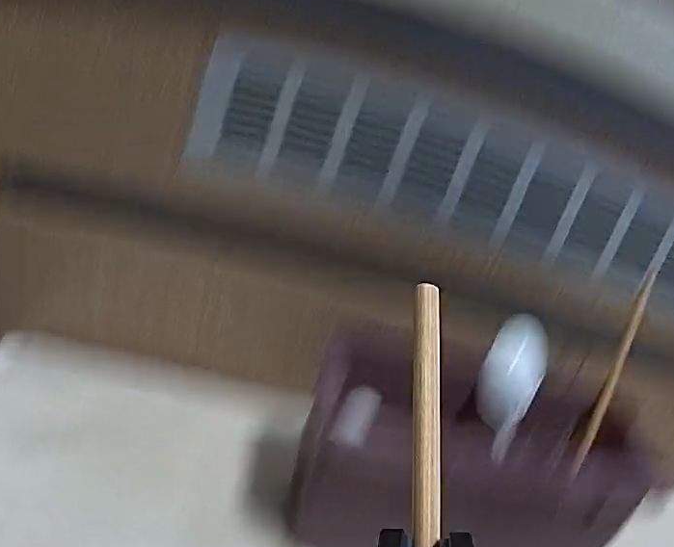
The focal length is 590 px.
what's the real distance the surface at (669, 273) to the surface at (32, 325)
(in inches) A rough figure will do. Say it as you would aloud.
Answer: Eighteen inches
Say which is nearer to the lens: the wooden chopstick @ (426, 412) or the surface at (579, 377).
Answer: The wooden chopstick @ (426, 412)
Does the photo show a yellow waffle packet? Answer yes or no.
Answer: No
